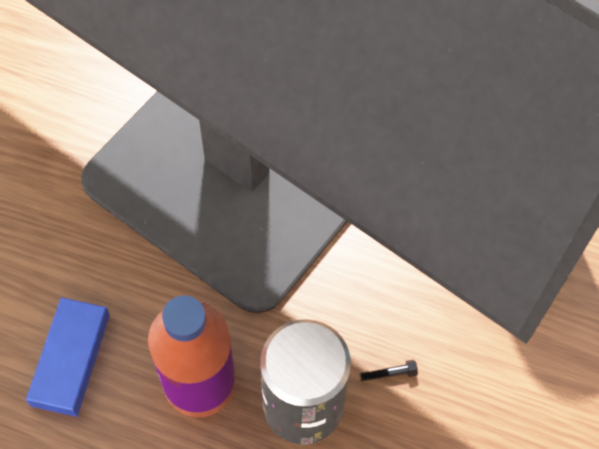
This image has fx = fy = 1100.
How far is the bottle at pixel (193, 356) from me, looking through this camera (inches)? 31.2
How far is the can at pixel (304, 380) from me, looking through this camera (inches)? 31.1
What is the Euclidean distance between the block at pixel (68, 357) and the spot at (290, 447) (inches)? 7.7
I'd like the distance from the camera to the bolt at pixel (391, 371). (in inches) 35.8
